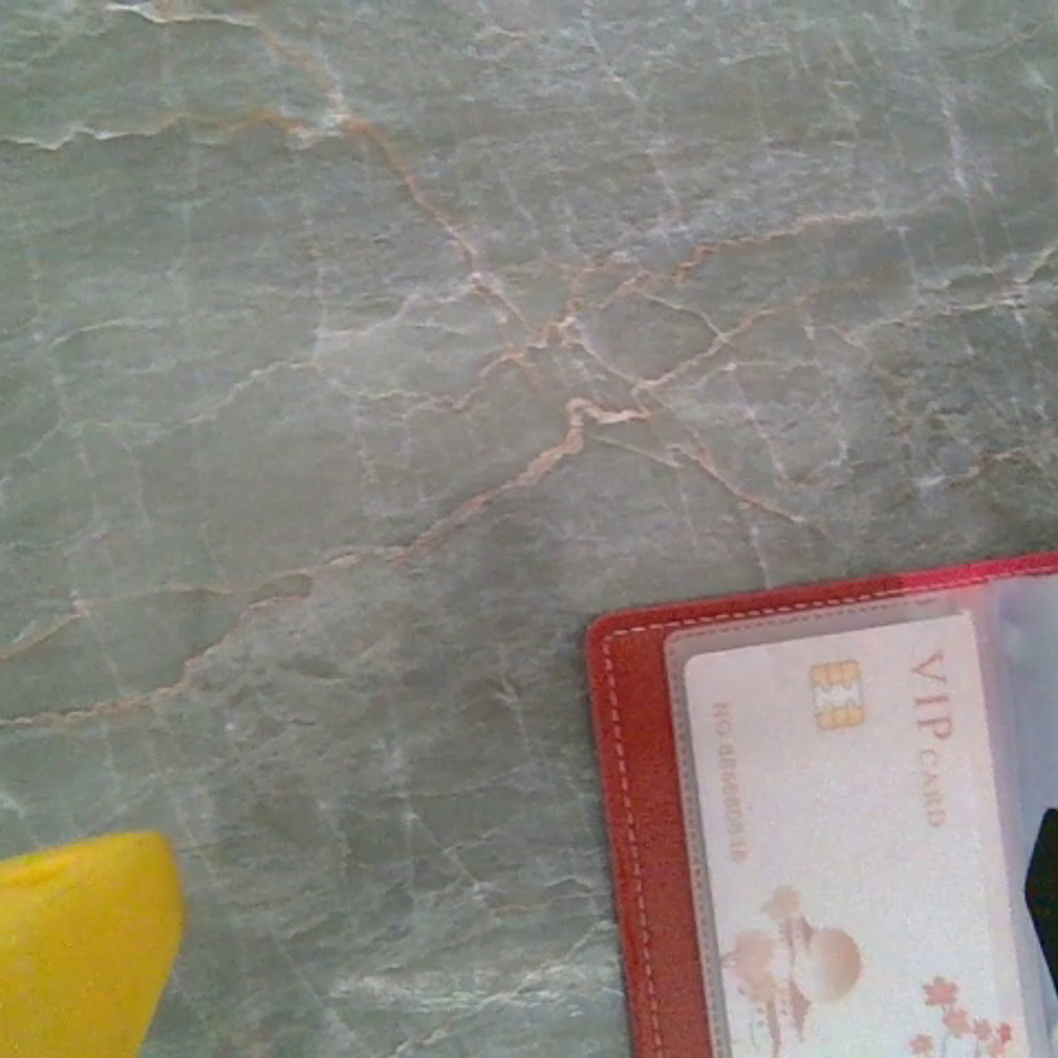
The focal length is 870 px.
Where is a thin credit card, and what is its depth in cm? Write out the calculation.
Location: (854, 893)
Edge pixels: (695, 868), (1001, 833)
Apparent size = sqrt((1001 - 695)**2 + (868 - 833)**2) = 308 px
Actual size ~ 5.9 cm
Depth = focal length * actual size / apparent size = 870 * 5.9 / 308 = 16.7 cm
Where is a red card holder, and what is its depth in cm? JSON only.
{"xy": [633, 710], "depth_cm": 15.4}
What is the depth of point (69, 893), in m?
0.08
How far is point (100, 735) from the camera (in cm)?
14.2
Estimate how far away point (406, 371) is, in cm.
15.0
